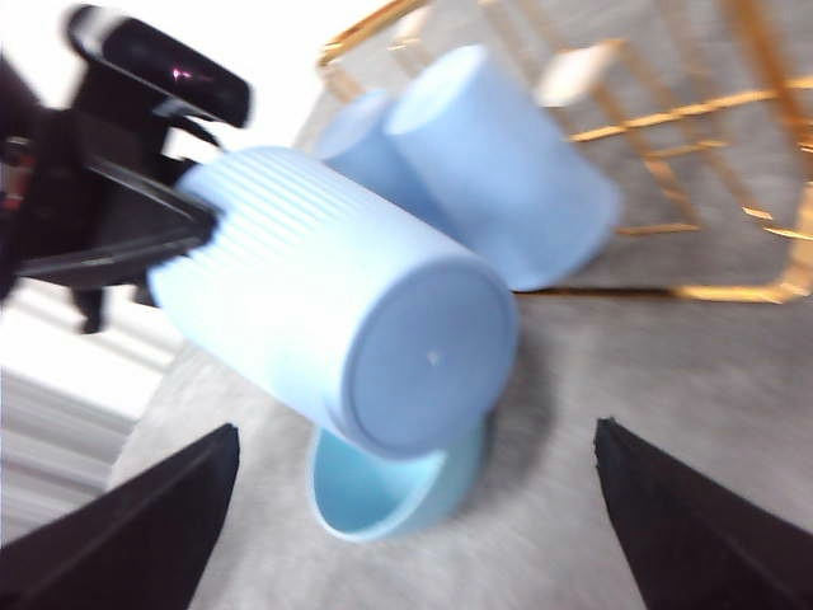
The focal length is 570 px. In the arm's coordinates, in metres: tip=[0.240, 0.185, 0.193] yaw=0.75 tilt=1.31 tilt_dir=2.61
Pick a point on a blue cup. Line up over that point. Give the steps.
Blue cup: at (353, 146)
Spot straight below the gripper: below the picture
Gap right in the picture: about -0.058 m
Gap up in the picture: about 0.214 m
Picture right, in the arm's axes = (cos(yaw), sin(yaw)) = (cos(0.75), sin(0.75)) = (0.732, 0.682)
Picture up, in the arm's axes = (-sin(yaw), cos(yaw)) = (-0.682, 0.732)
Move = gap right * picture right + gap up * picture up = -0.058 * (0.732, 0.682) + 0.214 * (-0.682, 0.732) = (-0.188, 0.117) m
New position = tip + move = (0.240, 0.185) + (-0.188, 0.117) = (0.052, 0.302) m
Distance to move = sqrt((-0.188)^2 + 0.117^2) = 0.221 m
Lined up before moving (within 0.02 m)? 0.221 >= 0.02, so no
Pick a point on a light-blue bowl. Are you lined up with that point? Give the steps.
Light-blue bowl: at (369, 498)
Spot straight below the gripper: below the picture
Gap right in the picture: about -0.177 m
Gap up in the picture: about 0.101 m
Picture right, in the arm's axes = (cos(yaw), sin(yaw)) = (cos(0.75), sin(0.75)) = (0.732, 0.682)
Picture up, in the arm's axes = (-sin(yaw), cos(yaw)) = (-0.682, 0.732)
Move = gap right * picture right + gap up * picture up = -0.177 * (0.732, 0.682) + 0.101 * (-0.682, 0.732) = (-0.198, -0.047) m
New position = tip + move = (0.240, 0.185) + (-0.198, -0.047) = (0.042, 0.138) m
Distance to move = sqrt((-0.198)^2 + (-0.047)^2) = 0.204 m
Lined up (within 0.02 m)? 0.204 >= 0.02, so no
